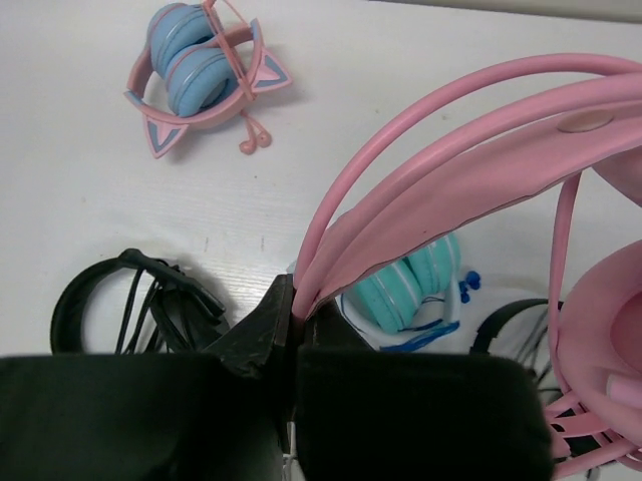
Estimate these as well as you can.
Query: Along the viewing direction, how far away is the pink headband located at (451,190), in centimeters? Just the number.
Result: 10.0
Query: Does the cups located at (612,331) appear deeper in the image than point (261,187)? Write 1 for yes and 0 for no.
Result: 0
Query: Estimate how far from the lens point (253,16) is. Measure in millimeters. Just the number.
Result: 485
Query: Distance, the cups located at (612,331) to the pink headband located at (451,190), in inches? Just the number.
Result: 5.3
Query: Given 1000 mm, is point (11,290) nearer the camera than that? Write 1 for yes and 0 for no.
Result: 1
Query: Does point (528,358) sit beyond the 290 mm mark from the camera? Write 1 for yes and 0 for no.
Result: 1
